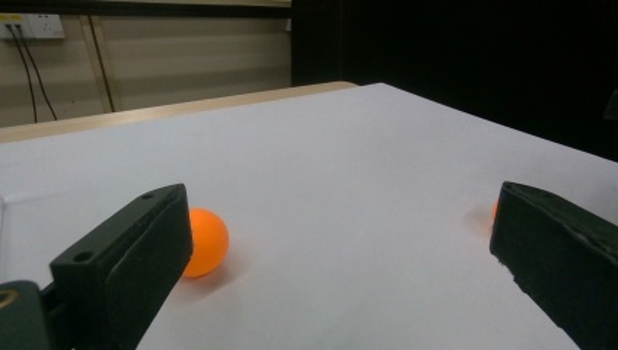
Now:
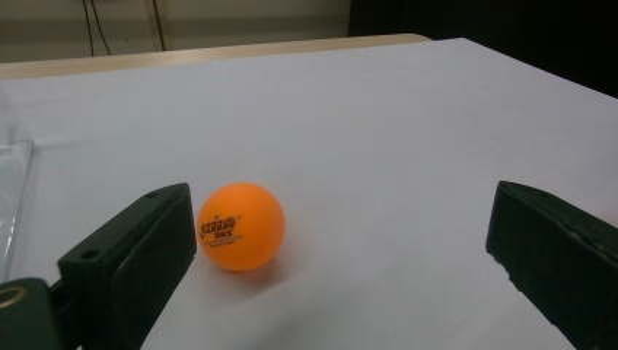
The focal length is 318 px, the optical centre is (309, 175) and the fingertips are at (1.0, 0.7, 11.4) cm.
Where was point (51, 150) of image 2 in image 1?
[20, 205]
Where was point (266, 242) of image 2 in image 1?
[212, 249]
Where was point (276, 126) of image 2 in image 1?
[223, 167]
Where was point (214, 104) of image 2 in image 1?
[167, 154]
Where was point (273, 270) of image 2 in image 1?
[220, 275]
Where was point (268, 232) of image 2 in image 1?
[214, 242]
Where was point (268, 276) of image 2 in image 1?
[218, 280]
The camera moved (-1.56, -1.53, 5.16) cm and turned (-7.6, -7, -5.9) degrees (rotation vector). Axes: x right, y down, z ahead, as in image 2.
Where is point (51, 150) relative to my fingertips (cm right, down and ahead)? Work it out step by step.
In image 1: (20, 205)
Lens distortion: small
With the camera's turn undone = (20, 205) rotated by (7.6, 7, 5.9) degrees = (84, 137)
Disparity in x = 84 - 51 = 33 px
Pixels from centre = 84 - 309 = -225 px
Depth = (focal length * move right - pixels from centre * move ahead) / disparity = (318 * (-1.56) - (-225) * 5.16) / 33 = (-496.08 - (-1161)) / 33 = 664.92 / 33 = 20.1 cm
Right of the camera ~ -16.5 cm
Down from the camera ~ -1.6 cm
From the fingertips = (right, down, depth) - fingertips = (-16.5, -1.6, 20.1) - (1.0, 0.7, 11.4) = (-17.5, -2.3, 8.7) cm
Between the fingers? no
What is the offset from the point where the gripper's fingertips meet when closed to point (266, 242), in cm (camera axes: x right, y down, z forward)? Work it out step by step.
In image 1: (212, 249)
Lens distortion: small
With the camera's turn undone = (212, 249) rotated by (7.6, 7, 5.9) degrees = (250, 196)
Disparity in y = 196 - 242 = -46 px
Pixels from centre = 196 - 175 = 21 px
Depth = (focal length * move down - pixels from centre * move ahead) / disparity = (318 * (-1.53) - 21 * 5.16) / (-46) = (-486.54 - 108.36) / (-46) = -594.9 / (-46) = 12.9 cm
Right of the camera = (x - centre x) * depth / focal length = (266 - 309) * 12.9 / 318 = -1.7 cm
Down from the camera = (y - centre y) * depth / focal length = (242 - 175) * 12.9 / 318 = 2.7 cm
From the fingertips = (right, down, depth) - fingertips = (-1.7, 2.7, 12.9) - (1.0, 0.7, 11.4) = (-2.7, 2.0, 1.5) cm
Between the fingers? no
